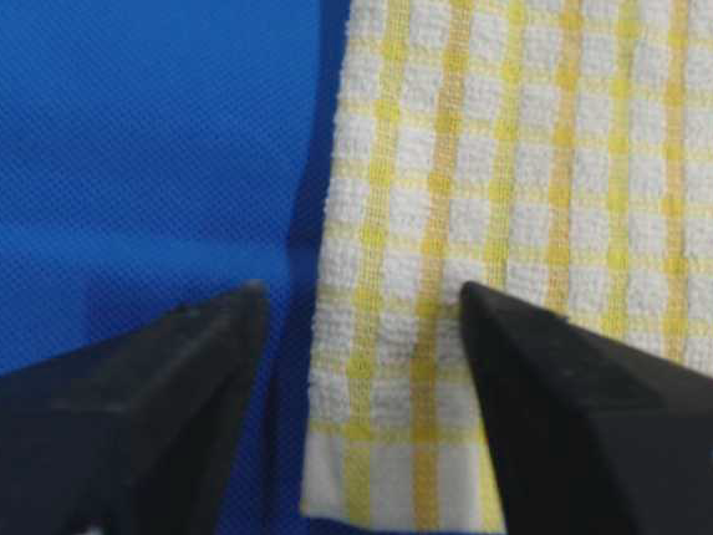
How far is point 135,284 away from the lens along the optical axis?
0.531ft

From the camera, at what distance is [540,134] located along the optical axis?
0.17 m

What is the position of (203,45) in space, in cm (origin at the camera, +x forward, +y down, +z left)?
(16.9, -4.8, 3.3)

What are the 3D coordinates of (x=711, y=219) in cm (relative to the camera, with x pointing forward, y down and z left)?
(16.9, -1.0, -7.6)

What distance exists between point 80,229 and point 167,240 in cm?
1.8

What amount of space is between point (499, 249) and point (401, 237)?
0.02 meters

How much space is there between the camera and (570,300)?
0.532 feet

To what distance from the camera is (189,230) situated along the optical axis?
16.5cm

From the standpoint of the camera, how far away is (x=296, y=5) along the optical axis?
0.17 m

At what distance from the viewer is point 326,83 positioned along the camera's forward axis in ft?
0.56

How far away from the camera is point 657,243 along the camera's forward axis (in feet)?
0.55

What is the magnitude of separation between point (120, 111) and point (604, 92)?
102 mm

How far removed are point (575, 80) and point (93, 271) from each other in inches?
4.25

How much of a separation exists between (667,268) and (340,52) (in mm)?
83

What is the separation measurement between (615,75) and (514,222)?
0.131 feet

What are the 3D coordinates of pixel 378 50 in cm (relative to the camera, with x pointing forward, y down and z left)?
(16.2, -4.4, -0.5)

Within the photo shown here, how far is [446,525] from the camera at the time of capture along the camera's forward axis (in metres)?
0.16

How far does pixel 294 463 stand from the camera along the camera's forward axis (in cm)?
16.2
